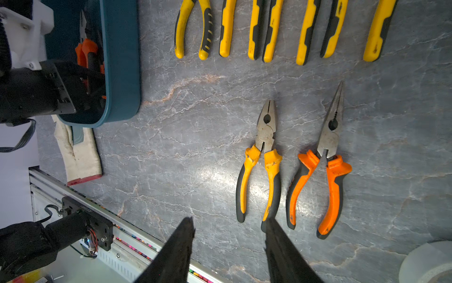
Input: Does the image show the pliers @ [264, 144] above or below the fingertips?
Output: above
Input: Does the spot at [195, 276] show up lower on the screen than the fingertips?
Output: yes
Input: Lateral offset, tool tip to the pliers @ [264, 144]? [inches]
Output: right by 1.8
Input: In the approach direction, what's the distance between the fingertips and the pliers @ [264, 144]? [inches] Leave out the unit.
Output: 4.6
